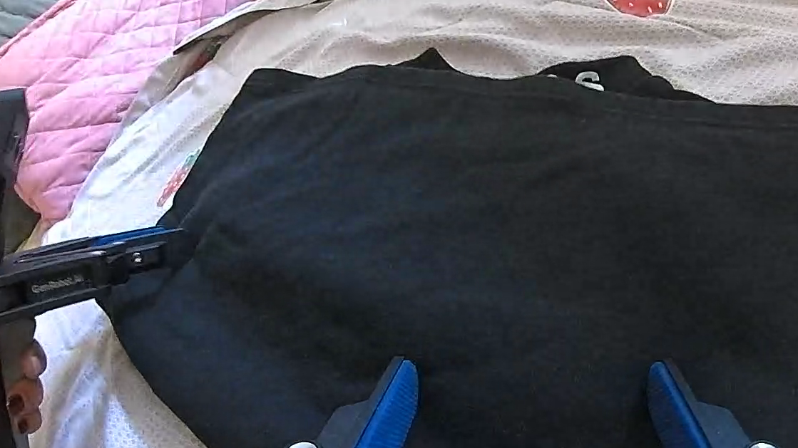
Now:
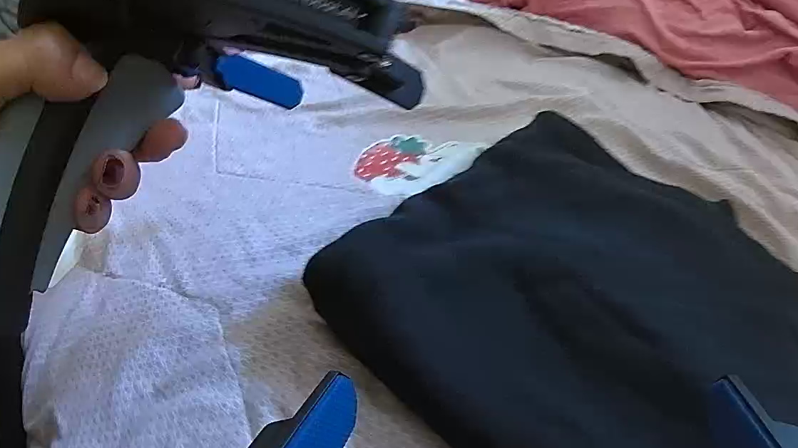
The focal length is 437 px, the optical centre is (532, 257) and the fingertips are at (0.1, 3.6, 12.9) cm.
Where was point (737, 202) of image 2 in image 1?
[456, 42]
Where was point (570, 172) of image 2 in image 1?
[254, 116]
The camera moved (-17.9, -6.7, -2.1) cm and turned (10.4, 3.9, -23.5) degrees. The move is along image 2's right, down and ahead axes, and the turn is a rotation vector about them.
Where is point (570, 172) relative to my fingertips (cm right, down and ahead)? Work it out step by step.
Match in image 1: (254, 116)
Lens distortion: too large to triangulate
Depth: about 26.3 cm
Right of the camera = (x - centre x) * depth / focal length = (570 - 532) * 26.3 / 437 = 2.3 cm
Down from the camera = (y - centre y) * depth / focal length = (172 - 257) * 26.3 / 437 = -5.1 cm
Offset = (right, down, depth) - fingertips = (2.3, -5.1, 26.3) - (0.1, 3.6, 12.9) = (2.2, -8.7, 13.4) cm
Between the fingers? no
